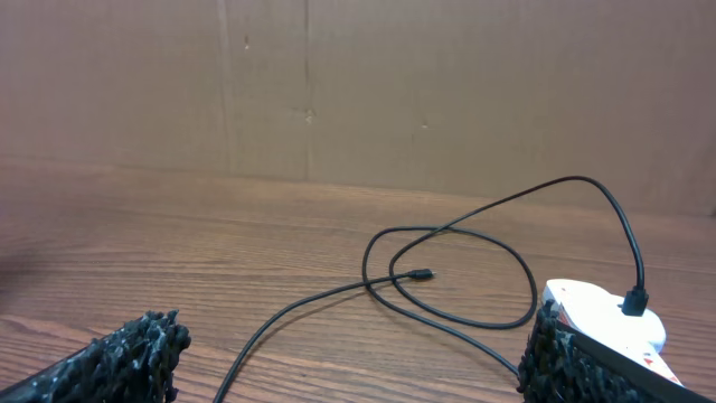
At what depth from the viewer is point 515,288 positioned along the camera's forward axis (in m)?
0.401

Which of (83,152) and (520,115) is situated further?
(83,152)

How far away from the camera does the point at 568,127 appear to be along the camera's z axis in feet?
1.828

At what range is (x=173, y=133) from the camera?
0.653 meters

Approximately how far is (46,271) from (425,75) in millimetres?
550

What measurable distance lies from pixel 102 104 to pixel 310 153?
15.40 inches

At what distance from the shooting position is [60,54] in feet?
2.046

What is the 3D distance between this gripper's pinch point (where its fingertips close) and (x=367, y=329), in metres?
0.259

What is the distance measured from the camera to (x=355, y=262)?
434 mm

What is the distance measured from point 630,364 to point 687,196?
0.701 metres

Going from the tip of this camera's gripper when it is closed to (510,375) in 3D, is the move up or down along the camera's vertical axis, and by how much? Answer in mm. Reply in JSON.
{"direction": "down", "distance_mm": 111}

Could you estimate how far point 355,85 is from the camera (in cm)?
57.8

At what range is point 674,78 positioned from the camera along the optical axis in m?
0.512

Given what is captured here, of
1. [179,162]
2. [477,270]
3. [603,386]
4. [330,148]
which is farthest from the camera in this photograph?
[179,162]

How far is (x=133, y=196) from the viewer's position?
0.574 meters

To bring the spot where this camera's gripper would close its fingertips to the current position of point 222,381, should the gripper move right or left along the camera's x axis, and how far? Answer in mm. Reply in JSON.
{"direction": "left", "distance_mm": 104}

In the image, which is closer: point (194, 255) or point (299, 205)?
point (194, 255)

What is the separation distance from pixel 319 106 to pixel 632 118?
480 mm

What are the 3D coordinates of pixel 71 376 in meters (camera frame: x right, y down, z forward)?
(-0.049, 0.030, 0.062)

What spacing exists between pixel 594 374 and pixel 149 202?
612 mm

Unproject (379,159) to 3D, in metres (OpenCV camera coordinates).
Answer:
(0.043, -0.068, 0.620)

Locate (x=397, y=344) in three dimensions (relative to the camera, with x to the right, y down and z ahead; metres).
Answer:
(0.039, 0.129, 0.325)

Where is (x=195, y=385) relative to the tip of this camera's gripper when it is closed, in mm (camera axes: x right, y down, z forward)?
(-124, 110, 185)

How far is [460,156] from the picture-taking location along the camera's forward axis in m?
0.598

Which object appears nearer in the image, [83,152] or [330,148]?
[330,148]

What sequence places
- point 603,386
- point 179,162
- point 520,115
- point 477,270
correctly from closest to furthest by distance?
point 603,386 → point 477,270 → point 520,115 → point 179,162

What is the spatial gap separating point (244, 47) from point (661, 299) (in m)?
0.649
